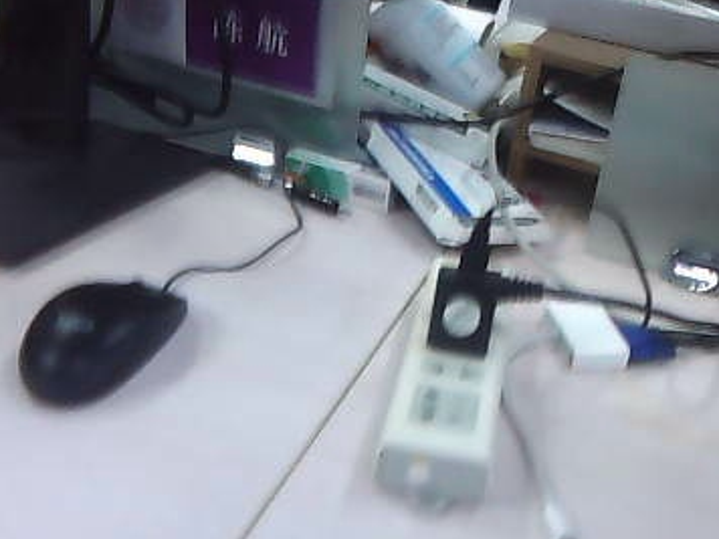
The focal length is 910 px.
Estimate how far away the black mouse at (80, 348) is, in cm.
50.8
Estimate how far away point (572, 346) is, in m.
0.587
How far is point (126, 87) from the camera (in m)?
0.757
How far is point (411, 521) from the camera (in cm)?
45.1
